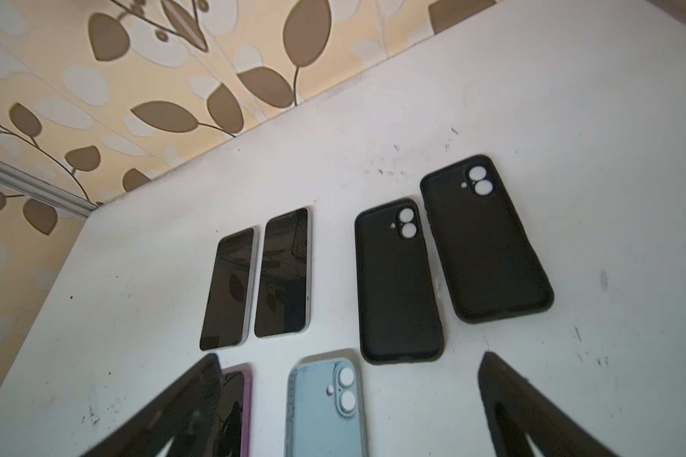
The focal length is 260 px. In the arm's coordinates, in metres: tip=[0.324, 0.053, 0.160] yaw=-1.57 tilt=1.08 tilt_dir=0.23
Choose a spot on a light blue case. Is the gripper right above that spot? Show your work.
Light blue case: at (324, 430)
Where the gripper would land: (419, 384)
Gap right in the picture ≈ -0.088 m
Gap up in the picture ≈ -0.031 m
Picture right, in the arm's axes = (cos(yaw), sin(yaw)) = (cos(-1.57), sin(-1.57)) = (0.001, -1.000)
Picture up, in the arm's axes = (-sin(yaw), cos(yaw)) = (1.000, 0.001)
Move = gap right × picture right + gap up × picture up = -0.088 × (0.001, -1.000) + (-0.031) × (1.000, 0.001) = (-0.031, 0.088) m
Target = tip + move = (0.324, 0.053) + (-0.031, 0.088) = (0.293, 0.141) m
Distance to move = √((-0.031)² + 0.088²) = 0.093 m
Lined up (within 0.02 m)? 0.093 ≥ 0.02, so no
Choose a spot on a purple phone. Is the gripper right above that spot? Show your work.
Purple phone: at (230, 441)
Where the gripper would land: (419, 384)
Gap right in the picture ≈ -0.188 m
Gap up in the picture ≈ -0.041 m
Picture right, in the arm's axes = (cos(yaw), sin(yaw)) = (cos(-1.57), sin(-1.57)) = (0.001, -1.000)
Picture up, in the arm's axes = (-sin(yaw), cos(yaw)) = (1.000, 0.001)
Move = gap right × picture right + gap up × picture up = -0.188 × (0.001, -1.000) + (-0.041) × (1.000, 0.001) = (-0.041, 0.188) m
Target = tip + move = (0.324, 0.053) + (-0.041, 0.188) = (0.283, 0.241) m
Distance to move = √((-0.041)² + 0.188²) = 0.192 m
Lined up (within 0.02 m)? 0.192 ≥ 0.02, so no
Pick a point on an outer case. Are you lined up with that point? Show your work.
Outer case: at (499, 286)
Where the gripper would land: (419, 384)
Gap right in the picture ≈ 0.077 m
Gap up in the picture ≈ 0.063 m
Picture right, in the arm's axes = (cos(yaw), sin(yaw)) = (cos(-1.57), sin(-1.57)) = (0.001, -1.000)
Picture up, in the arm's axes = (-sin(yaw), cos(yaw)) = (1.000, 0.001)
Move = gap right × picture right + gap up × picture up = 0.077 × (0.001, -1.000) + 0.063 × (1.000, 0.001) = (0.063, -0.077) m
Target = tip + move = (0.324, 0.053) + (0.063, -0.077) = (0.387, -0.024) m
Distance to move = √(0.063² + (-0.077)²) = 0.099 m
Lined up (within 0.02 m)? 0.099 ≥ 0.02, so no
